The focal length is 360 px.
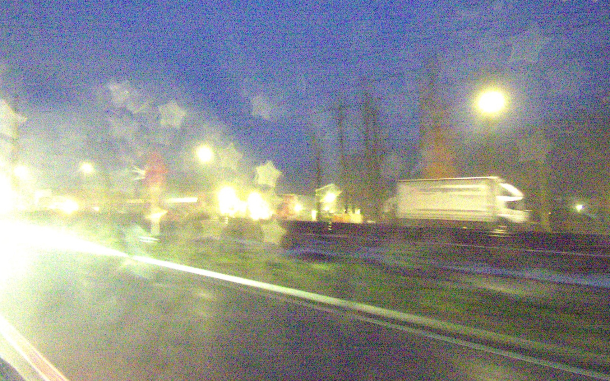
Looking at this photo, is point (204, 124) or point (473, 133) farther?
point (473, 133)

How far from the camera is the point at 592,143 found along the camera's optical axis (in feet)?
99.5

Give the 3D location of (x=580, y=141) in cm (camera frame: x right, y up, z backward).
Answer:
(2161, 374, -2917)

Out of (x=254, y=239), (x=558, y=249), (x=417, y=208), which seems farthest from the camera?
(x=417, y=208)

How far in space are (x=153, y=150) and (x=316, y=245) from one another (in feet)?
18.7

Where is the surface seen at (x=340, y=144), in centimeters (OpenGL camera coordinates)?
(623, 774, -6314)

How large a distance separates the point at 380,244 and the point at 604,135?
28.8m

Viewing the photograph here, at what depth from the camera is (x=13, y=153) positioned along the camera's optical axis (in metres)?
32.9

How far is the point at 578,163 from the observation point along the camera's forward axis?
30.8 metres

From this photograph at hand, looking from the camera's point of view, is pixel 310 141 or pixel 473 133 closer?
pixel 473 133

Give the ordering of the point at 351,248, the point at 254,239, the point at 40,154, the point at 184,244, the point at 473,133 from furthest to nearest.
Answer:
the point at 473,133 > the point at 40,154 > the point at 254,239 > the point at 184,244 > the point at 351,248

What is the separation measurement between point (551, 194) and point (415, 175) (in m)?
13.5

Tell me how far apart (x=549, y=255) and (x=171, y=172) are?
32.7 ft

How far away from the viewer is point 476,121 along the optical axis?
167ft

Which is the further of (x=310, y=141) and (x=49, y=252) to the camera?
(x=310, y=141)

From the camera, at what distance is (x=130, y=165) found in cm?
1041

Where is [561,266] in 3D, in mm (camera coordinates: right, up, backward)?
(4700, -1363, -6790)

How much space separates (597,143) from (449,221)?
1585cm

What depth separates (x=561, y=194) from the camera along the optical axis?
32.4 meters

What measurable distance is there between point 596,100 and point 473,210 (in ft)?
46.4

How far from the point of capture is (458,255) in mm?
8024

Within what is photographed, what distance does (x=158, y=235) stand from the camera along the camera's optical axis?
14.4m

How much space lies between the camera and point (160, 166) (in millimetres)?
10932
